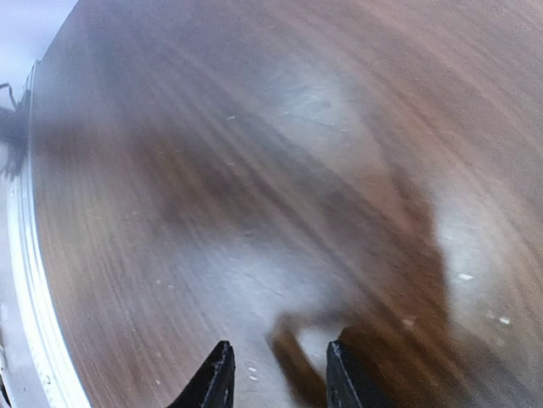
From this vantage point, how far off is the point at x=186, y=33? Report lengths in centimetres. Maybe 16.1 cm.
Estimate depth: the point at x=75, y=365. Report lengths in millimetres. It's 180 mm away.
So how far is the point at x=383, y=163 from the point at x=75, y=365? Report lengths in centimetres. It's about 27.5 cm.
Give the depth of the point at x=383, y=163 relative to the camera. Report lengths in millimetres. Close to 97 mm.
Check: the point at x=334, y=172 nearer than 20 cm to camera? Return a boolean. true
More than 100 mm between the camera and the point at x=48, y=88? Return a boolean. true
